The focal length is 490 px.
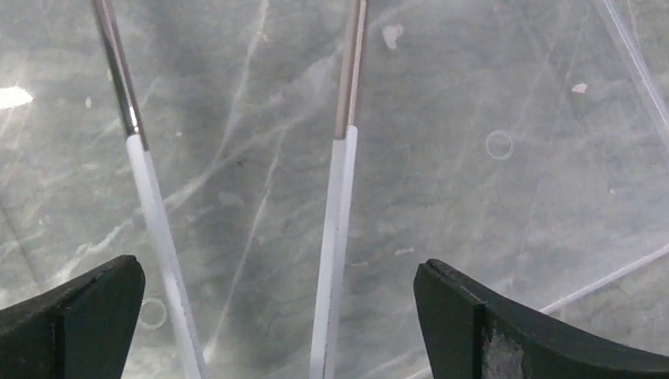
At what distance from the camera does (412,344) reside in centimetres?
18.2

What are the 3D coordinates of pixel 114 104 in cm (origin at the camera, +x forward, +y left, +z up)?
(17.4, 8.0, 3.1)

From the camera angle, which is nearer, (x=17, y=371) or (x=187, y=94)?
(x=17, y=371)

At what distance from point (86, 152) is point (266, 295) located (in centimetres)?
8.3

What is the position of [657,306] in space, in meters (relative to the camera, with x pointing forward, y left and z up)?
(0.197, -0.124, -0.046)

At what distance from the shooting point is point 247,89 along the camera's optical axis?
0.596ft

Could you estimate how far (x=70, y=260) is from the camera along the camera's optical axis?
0.17m

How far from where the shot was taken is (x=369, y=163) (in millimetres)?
186

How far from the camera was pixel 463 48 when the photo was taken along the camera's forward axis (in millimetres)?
194

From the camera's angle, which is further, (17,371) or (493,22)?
(493,22)

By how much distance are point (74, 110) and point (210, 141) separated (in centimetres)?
5.0

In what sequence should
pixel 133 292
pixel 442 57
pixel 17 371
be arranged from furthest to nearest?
pixel 442 57 → pixel 133 292 → pixel 17 371

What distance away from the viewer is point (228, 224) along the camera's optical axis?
0.18 meters

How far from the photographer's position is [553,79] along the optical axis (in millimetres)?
198

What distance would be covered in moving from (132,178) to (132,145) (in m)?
0.01

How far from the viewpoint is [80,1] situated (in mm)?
176

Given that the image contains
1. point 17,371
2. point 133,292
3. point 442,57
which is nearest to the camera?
point 17,371

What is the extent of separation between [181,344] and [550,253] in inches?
5.58

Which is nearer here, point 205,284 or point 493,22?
point 205,284

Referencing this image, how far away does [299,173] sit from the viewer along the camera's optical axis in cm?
18.2

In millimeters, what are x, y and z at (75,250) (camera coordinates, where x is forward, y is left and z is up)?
(168, 93, -22)

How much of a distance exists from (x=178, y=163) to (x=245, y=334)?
6.6 cm

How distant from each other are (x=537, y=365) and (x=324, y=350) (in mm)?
112
